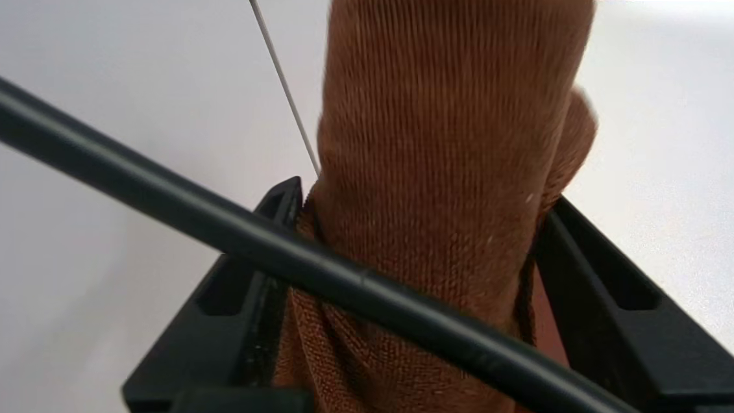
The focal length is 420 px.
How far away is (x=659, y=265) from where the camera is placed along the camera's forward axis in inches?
9.41

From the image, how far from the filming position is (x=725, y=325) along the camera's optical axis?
0.208 meters

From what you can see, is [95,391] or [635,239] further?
[635,239]

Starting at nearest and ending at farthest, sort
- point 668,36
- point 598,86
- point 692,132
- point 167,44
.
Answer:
point 167,44
point 692,132
point 598,86
point 668,36

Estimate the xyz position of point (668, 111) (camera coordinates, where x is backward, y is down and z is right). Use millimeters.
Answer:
(-326, -76, 242)

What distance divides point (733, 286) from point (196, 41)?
30.9 cm

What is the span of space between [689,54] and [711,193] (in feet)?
0.605

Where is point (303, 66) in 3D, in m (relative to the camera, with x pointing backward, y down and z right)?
(-0.273, -0.092, -0.041)

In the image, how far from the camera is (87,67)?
6.69 inches

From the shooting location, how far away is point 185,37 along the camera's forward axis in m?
0.202

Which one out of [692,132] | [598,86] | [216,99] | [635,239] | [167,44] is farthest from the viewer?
[598,86]

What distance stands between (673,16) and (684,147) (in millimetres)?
220

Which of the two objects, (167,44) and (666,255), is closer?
(167,44)

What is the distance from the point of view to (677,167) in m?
0.285

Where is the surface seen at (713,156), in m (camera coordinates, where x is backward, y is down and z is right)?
(-0.285, -0.035, 0.243)

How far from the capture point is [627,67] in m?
0.380

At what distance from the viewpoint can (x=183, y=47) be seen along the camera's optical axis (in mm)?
202

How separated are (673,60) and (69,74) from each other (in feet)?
1.494

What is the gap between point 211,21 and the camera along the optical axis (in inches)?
8.28

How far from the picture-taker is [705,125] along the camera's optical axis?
307 millimetres

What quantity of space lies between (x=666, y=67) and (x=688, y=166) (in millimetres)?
135

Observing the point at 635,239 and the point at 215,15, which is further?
the point at 635,239

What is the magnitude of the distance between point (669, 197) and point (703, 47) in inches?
8.22
